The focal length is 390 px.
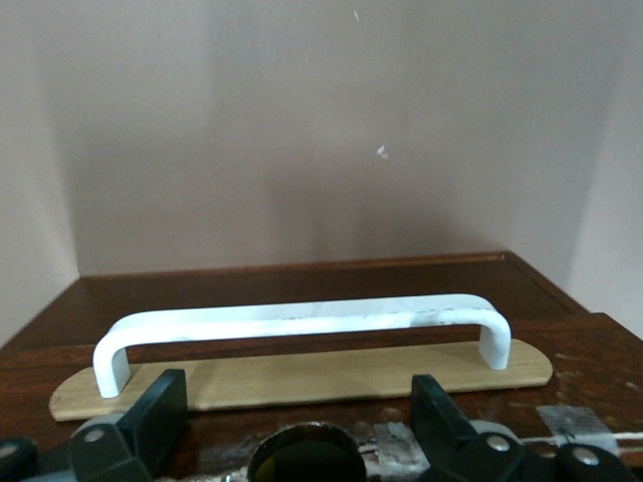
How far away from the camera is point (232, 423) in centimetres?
15.4

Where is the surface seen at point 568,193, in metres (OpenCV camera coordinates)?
(0.192, -0.041, 0.305)

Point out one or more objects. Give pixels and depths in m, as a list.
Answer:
- white bar handle [302, 316]: 0.152 m

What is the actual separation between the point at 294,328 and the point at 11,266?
0.895 ft

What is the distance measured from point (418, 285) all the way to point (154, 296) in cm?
18.9

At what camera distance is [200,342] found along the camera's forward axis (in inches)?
7.74

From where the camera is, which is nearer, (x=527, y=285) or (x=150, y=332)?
(x=150, y=332)

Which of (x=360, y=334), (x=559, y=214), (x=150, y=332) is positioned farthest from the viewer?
(x=559, y=214)

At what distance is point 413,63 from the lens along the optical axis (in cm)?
25.9

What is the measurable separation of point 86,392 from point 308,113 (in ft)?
0.675

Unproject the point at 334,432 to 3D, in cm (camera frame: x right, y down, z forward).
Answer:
(0.4, 7.0, 14.6)

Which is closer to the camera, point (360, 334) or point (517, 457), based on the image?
point (517, 457)

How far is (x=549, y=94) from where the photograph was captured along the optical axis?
0.897 feet

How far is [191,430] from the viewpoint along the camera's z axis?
151 mm

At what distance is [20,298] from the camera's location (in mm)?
308

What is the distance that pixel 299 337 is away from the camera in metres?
0.203

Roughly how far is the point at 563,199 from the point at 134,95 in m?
0.325

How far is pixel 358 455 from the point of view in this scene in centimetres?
14.0
